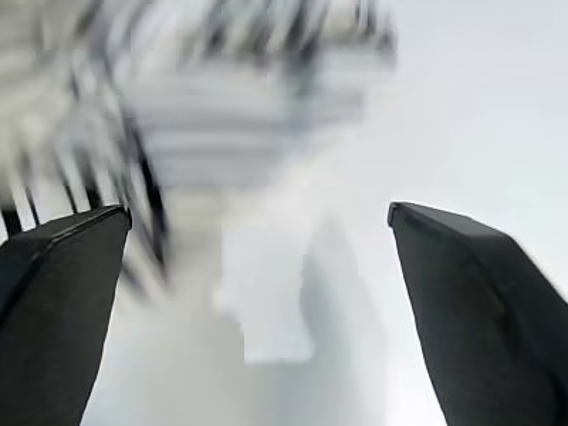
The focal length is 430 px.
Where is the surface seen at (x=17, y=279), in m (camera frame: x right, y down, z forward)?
(-0.039, 0.010, 0.061)

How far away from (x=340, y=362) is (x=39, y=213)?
4.11 inches

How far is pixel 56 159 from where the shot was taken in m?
0.144

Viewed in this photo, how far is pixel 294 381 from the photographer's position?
0.126 metres

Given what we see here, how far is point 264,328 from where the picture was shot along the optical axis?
5.17 inches

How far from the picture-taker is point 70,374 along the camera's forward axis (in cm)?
7.4

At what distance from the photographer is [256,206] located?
0.482 feet

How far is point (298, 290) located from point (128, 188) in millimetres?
66

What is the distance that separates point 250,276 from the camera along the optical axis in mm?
137

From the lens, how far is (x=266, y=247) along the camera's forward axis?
0.142m

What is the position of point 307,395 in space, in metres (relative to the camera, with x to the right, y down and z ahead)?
(0.006, 0.051, 0.125)

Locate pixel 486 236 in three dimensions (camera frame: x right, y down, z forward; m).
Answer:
(0.033, 0.004, 0.073)

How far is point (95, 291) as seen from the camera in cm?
8.5

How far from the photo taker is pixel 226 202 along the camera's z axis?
14.6 cm

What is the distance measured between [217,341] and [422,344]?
0.062 m

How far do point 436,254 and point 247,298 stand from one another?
0.069 metres

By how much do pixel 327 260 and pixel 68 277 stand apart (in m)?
0.085
